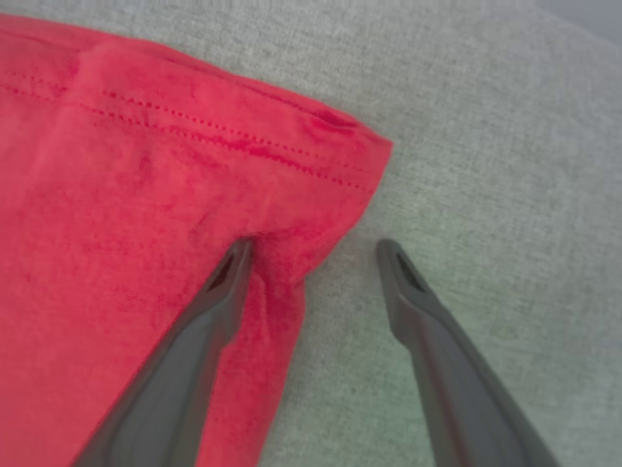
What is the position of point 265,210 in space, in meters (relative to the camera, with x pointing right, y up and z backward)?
(-0.014, 0.007, -0.099)

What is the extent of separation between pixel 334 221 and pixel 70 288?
0.084m

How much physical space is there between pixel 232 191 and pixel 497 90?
92 mm

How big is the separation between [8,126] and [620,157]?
0.663ft

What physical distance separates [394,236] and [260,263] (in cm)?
4.4

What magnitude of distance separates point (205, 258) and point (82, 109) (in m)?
0.058

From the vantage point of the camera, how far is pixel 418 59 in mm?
100

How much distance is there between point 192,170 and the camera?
96mm

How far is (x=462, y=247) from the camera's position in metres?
0.104

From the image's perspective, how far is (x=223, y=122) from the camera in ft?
0.315

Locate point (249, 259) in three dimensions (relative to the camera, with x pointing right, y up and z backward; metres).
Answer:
(-0.019, -0.008, -0.096)

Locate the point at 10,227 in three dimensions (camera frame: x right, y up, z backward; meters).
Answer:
(-0.091, 0.002, -0.093)

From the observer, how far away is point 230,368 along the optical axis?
0.327 ft

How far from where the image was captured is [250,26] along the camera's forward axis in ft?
0.315

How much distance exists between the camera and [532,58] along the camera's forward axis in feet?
0.340

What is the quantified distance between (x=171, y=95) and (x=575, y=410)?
17.4cm

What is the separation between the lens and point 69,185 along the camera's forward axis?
0.307 feet

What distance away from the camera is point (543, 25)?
0.344 feet
